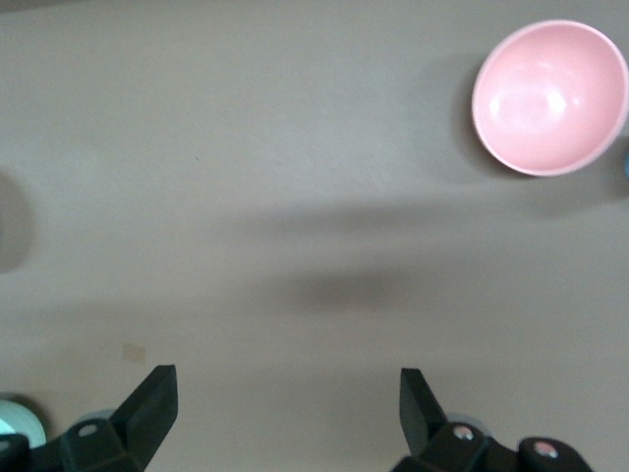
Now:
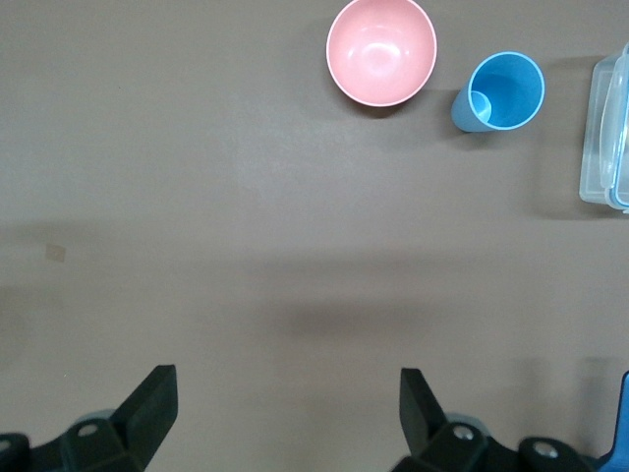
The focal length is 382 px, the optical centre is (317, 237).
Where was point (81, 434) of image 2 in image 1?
on the gripper
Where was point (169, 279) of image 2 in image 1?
[267, 381]
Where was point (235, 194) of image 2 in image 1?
[345, 280]
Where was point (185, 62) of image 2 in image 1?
[276, 123]
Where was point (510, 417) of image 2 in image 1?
out of view
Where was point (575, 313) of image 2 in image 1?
out of view
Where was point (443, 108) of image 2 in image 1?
[615, 162]
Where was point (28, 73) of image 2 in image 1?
[91, 148]
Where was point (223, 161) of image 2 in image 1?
[329, 242]
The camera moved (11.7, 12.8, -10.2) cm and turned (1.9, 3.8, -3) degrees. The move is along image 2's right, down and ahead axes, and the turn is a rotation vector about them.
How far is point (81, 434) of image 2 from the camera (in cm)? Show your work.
Same point in image 1: it moves with the camera, so can't triangulate
Depth: about 10.2 cm
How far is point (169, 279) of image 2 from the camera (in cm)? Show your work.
Same point in image 1: (267, 381)
Lens distortion: small
Without the rotation = (267, 381) rotated by (-1.9, -3.8, 3) degrees = (232, 394)
Disparity in y = 394 - 279 = 115 px
Pixels from centre = 394 - 237 = 157 px
Depth = (focal length * move down - pixels from centre * move ahead) / disparity = (382 * 12.8 - 157 * (-10.2)) / 115 = (4889.6 - (-1601.4)) / 115 = 6491 / 115 = 56.4 cm
